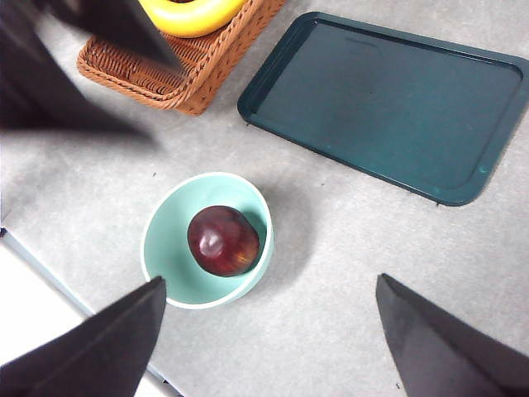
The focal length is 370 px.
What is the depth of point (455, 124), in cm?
34.4
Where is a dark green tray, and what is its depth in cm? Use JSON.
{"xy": [388, 103], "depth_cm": 37.4}
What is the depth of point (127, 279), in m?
0.38
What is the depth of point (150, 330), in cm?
10.8
